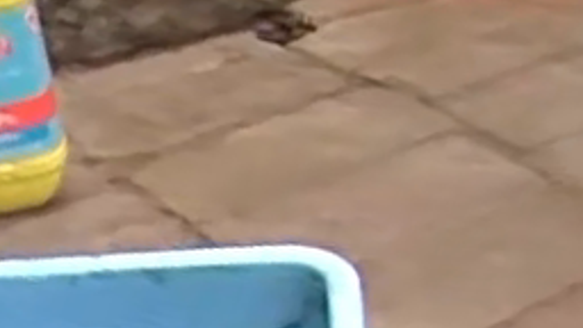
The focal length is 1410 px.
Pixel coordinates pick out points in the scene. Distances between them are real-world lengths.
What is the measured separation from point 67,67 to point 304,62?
0.659 ft

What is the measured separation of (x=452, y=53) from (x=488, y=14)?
3.81 inches

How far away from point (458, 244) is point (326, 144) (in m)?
0.193

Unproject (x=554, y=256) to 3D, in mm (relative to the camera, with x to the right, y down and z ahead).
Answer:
(163, 57, 865)

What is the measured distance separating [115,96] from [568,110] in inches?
14.94

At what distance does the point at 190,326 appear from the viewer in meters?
0.599

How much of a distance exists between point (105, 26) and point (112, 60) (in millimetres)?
30

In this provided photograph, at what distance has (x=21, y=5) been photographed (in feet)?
3.122

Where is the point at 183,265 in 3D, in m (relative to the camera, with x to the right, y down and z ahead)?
(-0.045, 0.042, 0.591)

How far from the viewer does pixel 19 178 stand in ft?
3.247

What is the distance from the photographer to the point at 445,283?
0.860m

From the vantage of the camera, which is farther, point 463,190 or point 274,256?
point 463,190

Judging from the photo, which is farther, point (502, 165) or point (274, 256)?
point (502, 165)

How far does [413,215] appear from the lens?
3.083 ft

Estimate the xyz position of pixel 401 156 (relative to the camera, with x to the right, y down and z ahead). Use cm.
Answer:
(8.0, -0.6, 102.4)

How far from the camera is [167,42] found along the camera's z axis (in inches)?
49.12

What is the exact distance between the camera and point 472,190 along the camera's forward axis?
967 millimetres

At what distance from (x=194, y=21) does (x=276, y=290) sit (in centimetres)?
69.3

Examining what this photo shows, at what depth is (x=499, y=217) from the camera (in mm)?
921

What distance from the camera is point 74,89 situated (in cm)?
118.6
